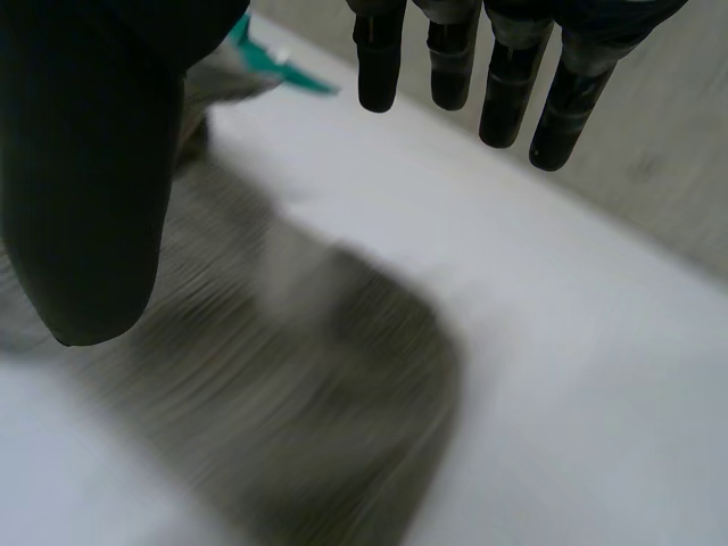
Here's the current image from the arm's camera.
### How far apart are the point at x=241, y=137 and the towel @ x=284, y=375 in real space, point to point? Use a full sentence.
The 3D distance between the point at x=241, y=137 and the towel @ x=284, y=375 comes to 9.4in.

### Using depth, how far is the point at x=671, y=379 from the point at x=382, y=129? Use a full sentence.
The distance of the point at x=671, y=379 from the point at x=382, y=129 is about 14.4in.

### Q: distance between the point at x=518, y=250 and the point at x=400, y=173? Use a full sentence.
The 3D distance between the point at x=518, y=250 and the point at x=400, y=173 comes to 5.0in.

